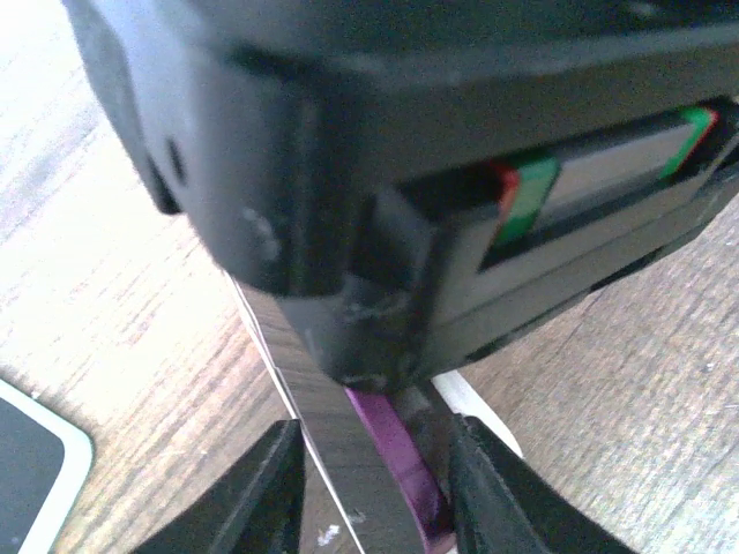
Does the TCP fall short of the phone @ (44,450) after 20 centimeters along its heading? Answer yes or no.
no
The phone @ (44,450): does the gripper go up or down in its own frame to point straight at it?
down
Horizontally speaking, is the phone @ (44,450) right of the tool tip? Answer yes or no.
no
